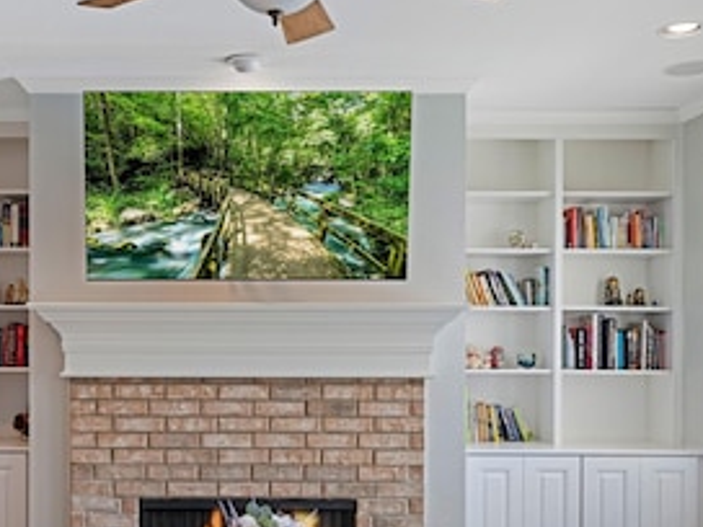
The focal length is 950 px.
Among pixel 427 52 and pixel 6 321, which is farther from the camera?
pixel 6 321

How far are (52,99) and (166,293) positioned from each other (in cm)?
108

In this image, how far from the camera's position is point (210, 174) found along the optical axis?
451 cm

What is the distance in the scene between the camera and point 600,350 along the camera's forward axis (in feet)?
18.0

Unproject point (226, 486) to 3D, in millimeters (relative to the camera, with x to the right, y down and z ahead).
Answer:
(-590, 1053, 4380)

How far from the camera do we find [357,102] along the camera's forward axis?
15.2 ft

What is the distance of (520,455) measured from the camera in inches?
197

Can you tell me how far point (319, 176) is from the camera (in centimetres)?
460

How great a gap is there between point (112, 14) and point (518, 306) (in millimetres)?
2771

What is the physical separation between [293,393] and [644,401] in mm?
2308

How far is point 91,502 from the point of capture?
4.27 metres

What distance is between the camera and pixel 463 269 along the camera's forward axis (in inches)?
186

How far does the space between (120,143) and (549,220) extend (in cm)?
243

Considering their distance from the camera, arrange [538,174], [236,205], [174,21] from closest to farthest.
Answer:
[174,21], [236,205], [538,174]

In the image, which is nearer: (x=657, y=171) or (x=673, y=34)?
(x=673, y=34)

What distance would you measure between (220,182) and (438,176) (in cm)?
105

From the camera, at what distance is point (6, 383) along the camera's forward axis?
5114 millimetres

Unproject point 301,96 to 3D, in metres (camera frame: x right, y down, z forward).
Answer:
(-0.25, -0.79, 4.62)

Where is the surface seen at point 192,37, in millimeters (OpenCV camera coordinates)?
(-671, -941, 3993)

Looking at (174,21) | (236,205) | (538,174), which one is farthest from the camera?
(538,174)

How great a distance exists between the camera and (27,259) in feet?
16.9

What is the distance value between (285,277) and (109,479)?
1.27m

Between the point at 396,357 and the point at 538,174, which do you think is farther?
the point at 538,174
